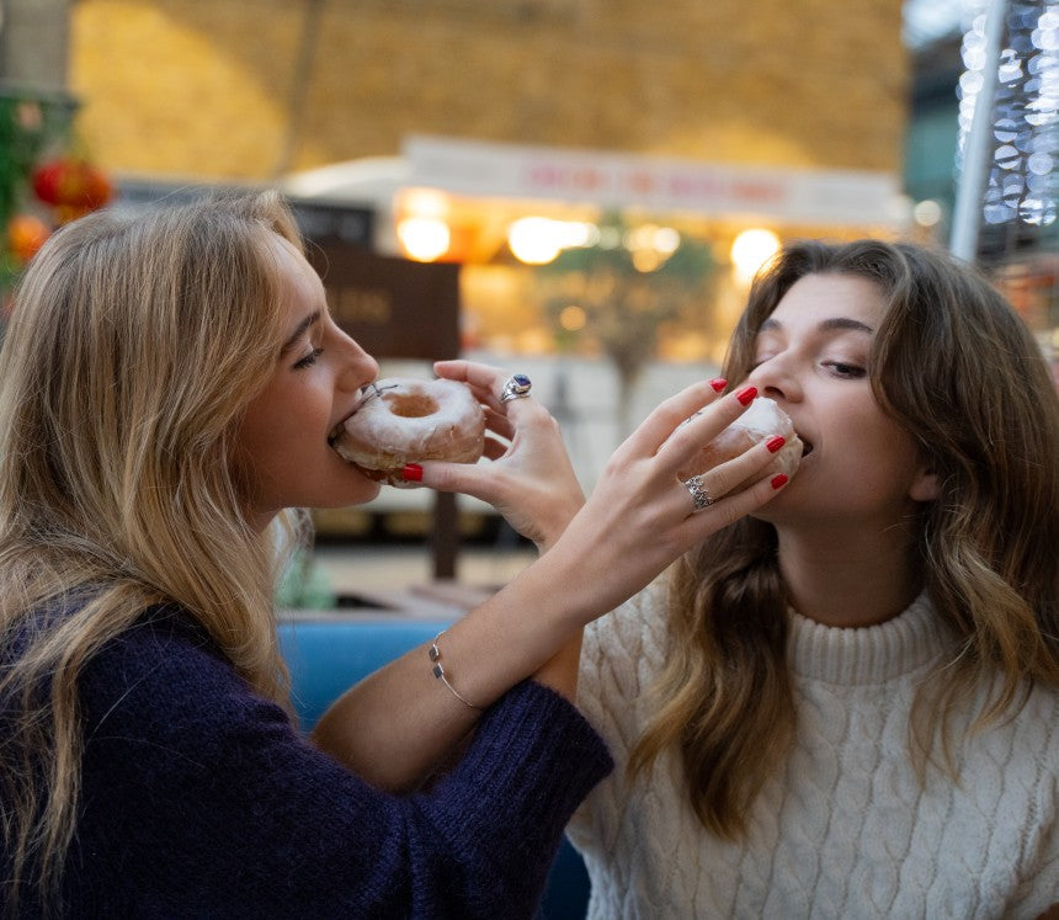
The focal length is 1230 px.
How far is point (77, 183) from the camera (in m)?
3.363
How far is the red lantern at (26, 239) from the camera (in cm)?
344.1
